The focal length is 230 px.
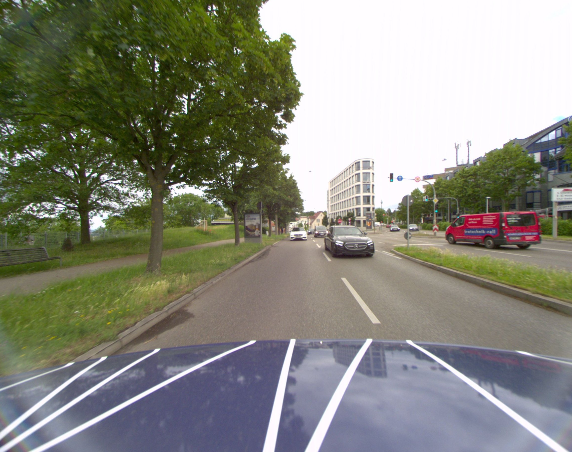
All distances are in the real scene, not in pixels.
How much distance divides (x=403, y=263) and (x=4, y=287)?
1337 cm

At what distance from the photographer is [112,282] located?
6.30m

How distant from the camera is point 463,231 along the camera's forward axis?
1341 centimetres

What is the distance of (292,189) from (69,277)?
2275 cm

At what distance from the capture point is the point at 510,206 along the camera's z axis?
40.8 m

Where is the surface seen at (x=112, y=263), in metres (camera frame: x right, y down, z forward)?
(-7.68, 1.67, 10.37)

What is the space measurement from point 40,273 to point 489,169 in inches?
2068

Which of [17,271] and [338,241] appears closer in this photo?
[17,271]

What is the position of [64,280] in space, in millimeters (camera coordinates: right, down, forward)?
(-6837, 1696, 7261)

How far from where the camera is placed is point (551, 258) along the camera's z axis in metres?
9.86

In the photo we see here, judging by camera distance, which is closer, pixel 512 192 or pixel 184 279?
pixel 184 279

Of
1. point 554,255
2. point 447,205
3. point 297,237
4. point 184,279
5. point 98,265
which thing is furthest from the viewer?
point 447,205

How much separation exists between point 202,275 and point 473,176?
2156 inches

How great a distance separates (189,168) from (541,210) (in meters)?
55.3

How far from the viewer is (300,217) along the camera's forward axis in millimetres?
53044

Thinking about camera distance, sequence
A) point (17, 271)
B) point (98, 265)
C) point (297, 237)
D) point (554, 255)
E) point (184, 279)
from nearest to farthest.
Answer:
1. point (184, 279)
2. point (17, 271)
3. point (98, 265)
4. point (554, 255)
5. point (297, 237)

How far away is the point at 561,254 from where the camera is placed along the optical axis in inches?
422

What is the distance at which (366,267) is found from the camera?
9.43m

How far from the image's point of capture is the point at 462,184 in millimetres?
44877

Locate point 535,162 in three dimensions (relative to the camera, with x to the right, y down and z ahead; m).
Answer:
(37.03, -9.36, 32.22)

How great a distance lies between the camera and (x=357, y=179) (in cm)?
7082

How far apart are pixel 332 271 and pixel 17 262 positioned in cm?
1080
